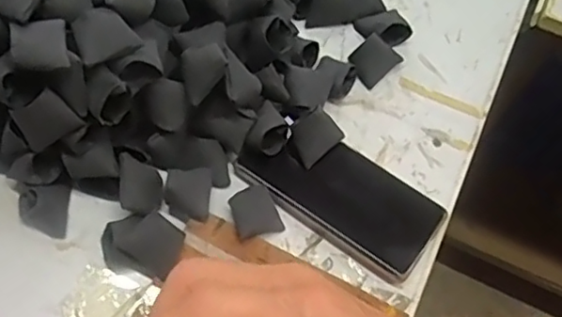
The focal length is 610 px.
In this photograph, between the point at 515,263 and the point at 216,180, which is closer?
the point at 216,180

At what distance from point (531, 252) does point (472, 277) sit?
17.4cm

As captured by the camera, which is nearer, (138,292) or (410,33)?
(138,292)

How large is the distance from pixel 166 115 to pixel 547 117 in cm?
64.6

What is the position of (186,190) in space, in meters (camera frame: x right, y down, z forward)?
(-0.071, 0.024, 0.459)

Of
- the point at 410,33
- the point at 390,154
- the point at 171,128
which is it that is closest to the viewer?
the point at 171,128

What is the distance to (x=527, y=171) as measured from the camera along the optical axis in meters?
1.00

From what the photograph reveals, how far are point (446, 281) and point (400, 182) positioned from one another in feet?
2.74

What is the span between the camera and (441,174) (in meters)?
0.52

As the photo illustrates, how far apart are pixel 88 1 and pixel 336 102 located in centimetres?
22.3

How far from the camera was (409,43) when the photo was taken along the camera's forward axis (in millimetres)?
571

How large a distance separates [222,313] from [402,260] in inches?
10.83

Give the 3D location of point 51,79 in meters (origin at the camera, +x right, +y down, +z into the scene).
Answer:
(-0.155, -0.053, 0.409)

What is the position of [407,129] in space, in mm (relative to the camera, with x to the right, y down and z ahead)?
(109, -25, 532)

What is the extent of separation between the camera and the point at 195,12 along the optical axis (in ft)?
1.59

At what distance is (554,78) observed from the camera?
0.83 metres

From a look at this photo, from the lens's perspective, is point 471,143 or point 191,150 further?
point 471,143

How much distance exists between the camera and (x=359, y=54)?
0.54 meters

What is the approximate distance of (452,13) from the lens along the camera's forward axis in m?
0.59

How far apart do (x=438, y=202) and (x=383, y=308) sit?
107 mm

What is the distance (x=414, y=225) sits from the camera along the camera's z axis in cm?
47.6

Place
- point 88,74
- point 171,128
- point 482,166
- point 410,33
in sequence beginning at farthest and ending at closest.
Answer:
1. point 482,166
2. point 410,33
3. point 171,128
4. point 88,74

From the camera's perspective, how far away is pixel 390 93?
54.9 cm
